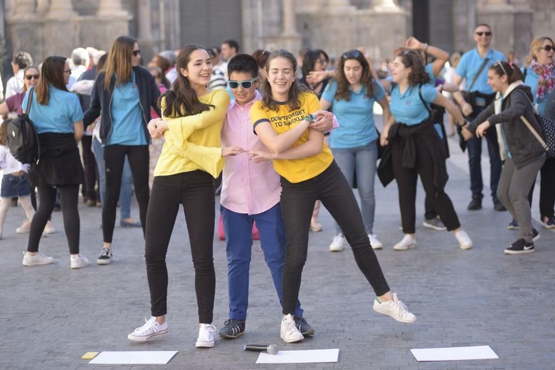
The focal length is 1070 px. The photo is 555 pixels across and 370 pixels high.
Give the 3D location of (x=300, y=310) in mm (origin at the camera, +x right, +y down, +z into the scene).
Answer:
(148, 808, 6848)

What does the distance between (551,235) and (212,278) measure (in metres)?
4.63

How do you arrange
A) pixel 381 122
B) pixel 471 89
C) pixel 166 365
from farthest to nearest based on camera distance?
pixel 381 122 → pixel 471 89 → pixel 166 365

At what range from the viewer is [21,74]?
41.3ft

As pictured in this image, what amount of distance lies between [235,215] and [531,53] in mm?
4966

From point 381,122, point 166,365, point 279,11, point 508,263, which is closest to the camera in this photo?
point 166,365

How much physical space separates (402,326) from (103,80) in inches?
149

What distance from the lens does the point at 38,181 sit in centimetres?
920

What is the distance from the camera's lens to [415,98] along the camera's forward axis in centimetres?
954

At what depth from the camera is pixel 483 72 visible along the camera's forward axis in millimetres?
12031

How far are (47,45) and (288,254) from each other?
60.6ft

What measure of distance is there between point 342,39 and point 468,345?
2357 cm

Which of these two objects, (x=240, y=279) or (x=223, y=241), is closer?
(x=240, y=279)

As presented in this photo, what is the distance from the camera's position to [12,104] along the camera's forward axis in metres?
10.9

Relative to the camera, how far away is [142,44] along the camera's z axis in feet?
86.7

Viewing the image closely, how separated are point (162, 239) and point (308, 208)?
94 centimetres

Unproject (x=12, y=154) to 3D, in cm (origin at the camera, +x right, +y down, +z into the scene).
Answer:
(-225, -26, 907)

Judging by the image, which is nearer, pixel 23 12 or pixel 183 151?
pixel 183 151

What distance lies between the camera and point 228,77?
670cm

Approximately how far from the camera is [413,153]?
376 inches

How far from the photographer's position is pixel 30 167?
9.28 metres

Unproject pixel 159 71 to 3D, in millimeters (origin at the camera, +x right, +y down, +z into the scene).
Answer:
(-1526, -1472, 13812)
